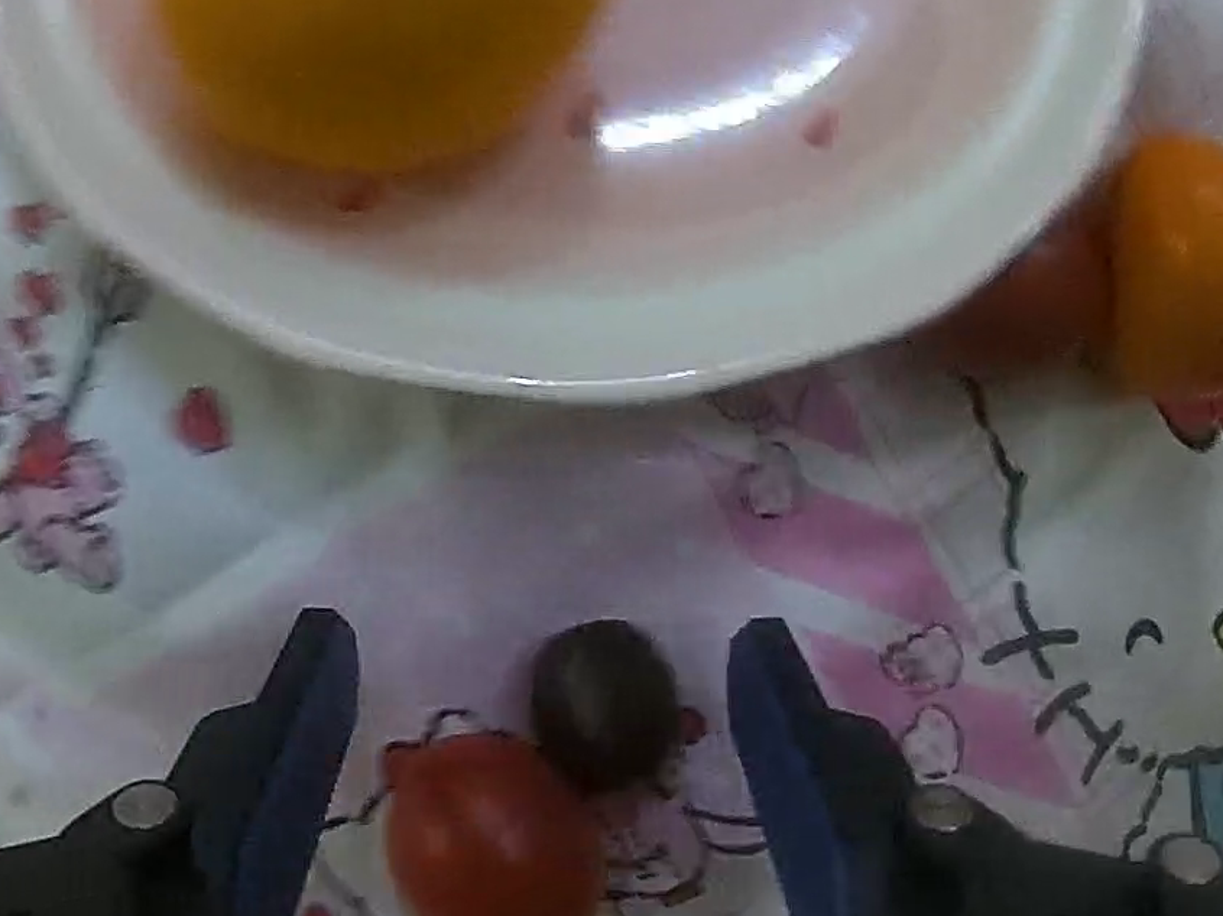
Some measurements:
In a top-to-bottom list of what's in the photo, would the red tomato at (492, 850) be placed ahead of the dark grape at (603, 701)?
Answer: No.
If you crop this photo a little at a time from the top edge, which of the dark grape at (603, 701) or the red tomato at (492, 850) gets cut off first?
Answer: The dark grape.
